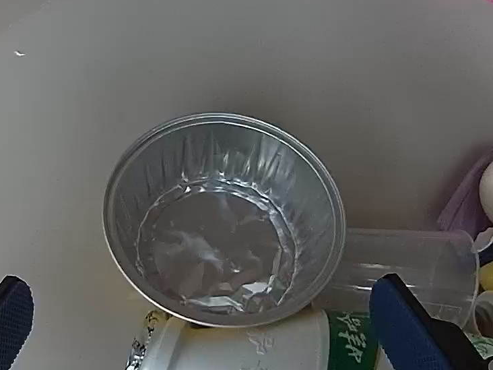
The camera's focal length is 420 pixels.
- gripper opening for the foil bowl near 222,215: 8 cm.
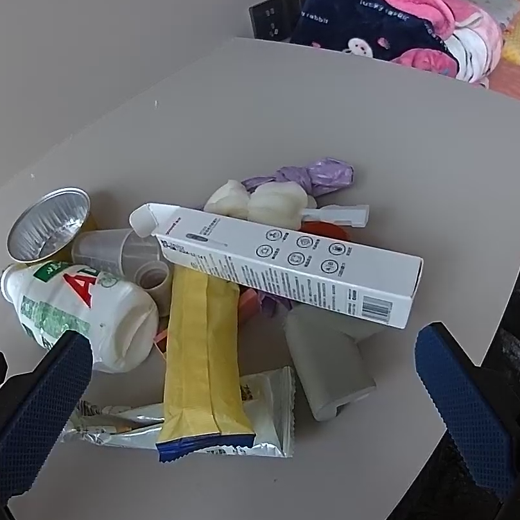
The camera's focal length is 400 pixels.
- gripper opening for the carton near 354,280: 3 cm.
